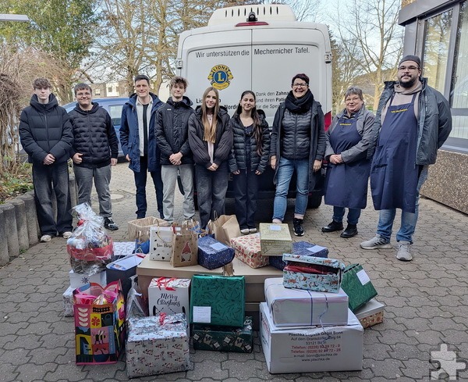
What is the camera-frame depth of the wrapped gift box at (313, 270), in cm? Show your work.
Opposite edges: (283, 270), (341, 277)
Actual size across the line of sight ≈ 37.7 cm
Size in pixels = √((341 - 283)² + (277 - 270)²) = 58 px
Focal length ≈ 400 px
Distance = focal length · actual size / size in pixels = 400 · 37.7 / 58 = 260.0 cm
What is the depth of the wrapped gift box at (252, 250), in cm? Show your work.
Opposite edges: (243, 235), (256, 268)
Actual size across the line of sight ≈ 26.6 cm
Size in pixels = √((256 - 243)² + (268 - 235)²) = 35 px
Distance = focal length · actual size / size in pixels = 400 · 26.6 / 35 = 304.0 cm
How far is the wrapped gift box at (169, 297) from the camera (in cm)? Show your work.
Opposite edges: (147, 296), (189, 296)
Actual size across the line of sight ≈ 29.0 cm
Size in pixels = 189 - 147 = 42 px
Distance = focal length · actual size / size in pixels = 400 · 29.0 / 42 = 276.2 cm
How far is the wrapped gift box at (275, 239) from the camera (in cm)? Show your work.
Opposite edges: (259, 239), (292, 239)
Actual size across the line of sight ≈ 22.8 cm
Size in pixels = 292 - 259 = 33 px
Distance = focal length · actual size / size in pixels = 400 · 22.8 / 33 = 276.4 cm
